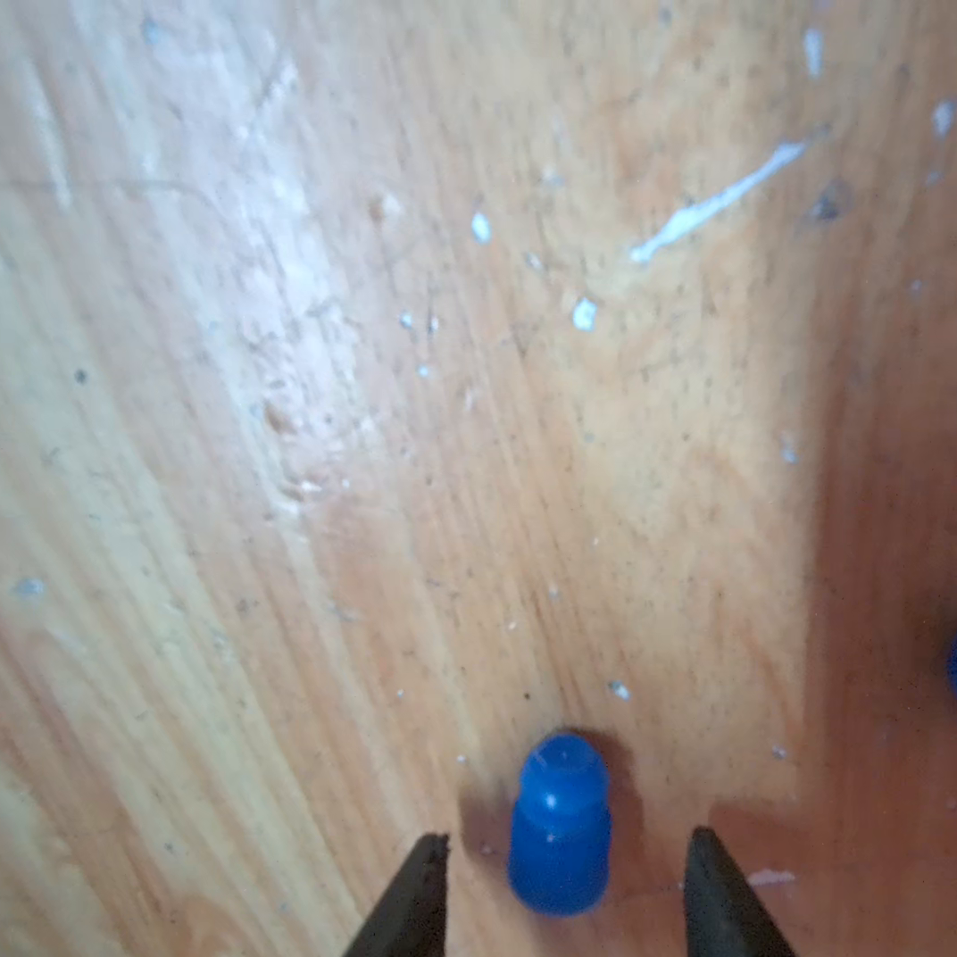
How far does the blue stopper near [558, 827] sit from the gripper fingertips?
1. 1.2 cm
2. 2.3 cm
1. 1.2 cm

